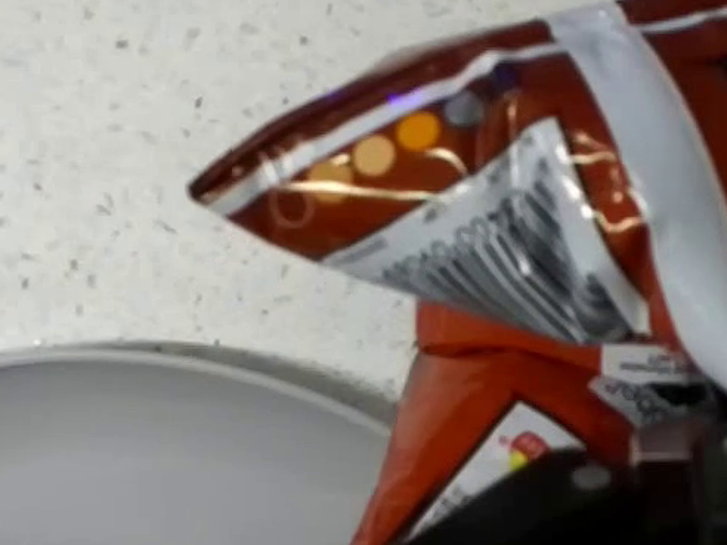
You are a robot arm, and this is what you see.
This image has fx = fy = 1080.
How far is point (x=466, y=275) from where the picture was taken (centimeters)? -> 14.7 cm
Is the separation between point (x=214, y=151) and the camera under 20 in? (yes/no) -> yes
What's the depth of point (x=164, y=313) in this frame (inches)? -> 11.1 in
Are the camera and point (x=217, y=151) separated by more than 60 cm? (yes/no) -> no
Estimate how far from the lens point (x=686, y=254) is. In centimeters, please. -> 12.9 cm
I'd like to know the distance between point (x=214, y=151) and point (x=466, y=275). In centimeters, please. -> 13.0 cm
